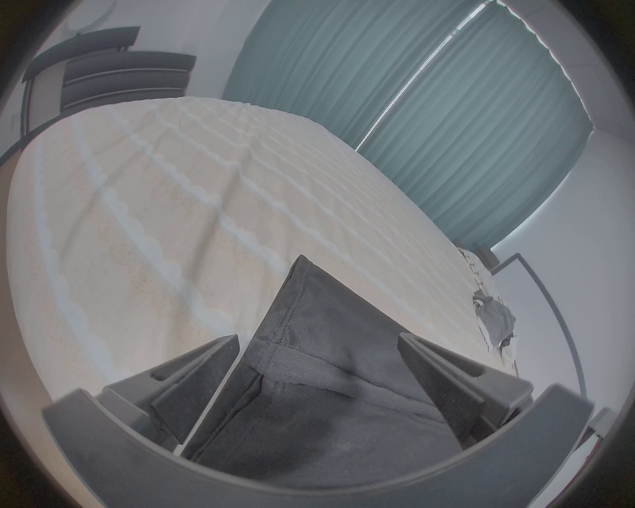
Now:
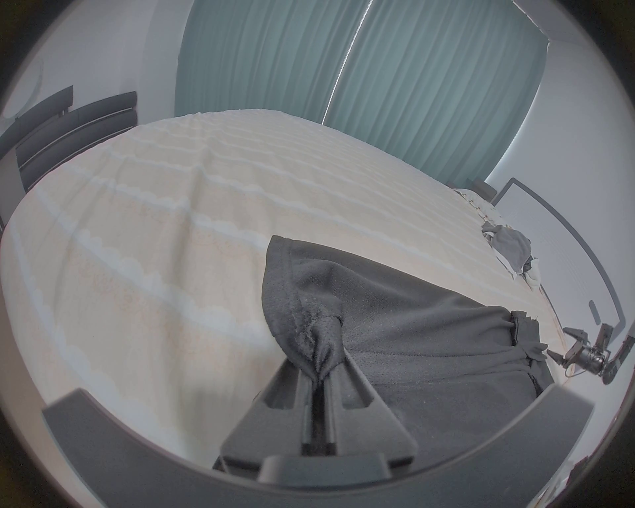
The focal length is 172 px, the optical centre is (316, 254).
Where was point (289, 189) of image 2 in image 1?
[311, 215]
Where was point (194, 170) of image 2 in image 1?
[231, 167]
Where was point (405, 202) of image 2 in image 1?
[410, 253]
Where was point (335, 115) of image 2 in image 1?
[371, 146]
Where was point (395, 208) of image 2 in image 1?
[399, 258]
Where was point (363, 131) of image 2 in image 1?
[392, 168]
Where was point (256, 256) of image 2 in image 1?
[267, 274]
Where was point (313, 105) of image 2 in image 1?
[354, 129]
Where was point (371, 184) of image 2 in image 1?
[384, 228]
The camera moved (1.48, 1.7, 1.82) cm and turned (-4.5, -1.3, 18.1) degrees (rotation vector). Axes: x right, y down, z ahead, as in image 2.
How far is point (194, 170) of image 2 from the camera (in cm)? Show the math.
Match in image 1: (231, 167)
Lens distortion: too large to triangulate
Depth by eye: about 18.3 cm
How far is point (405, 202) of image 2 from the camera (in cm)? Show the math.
Match in image 1: (410, 253)
Lens distortion: too large to triangulate
Depth by eye: about 35.9 cm
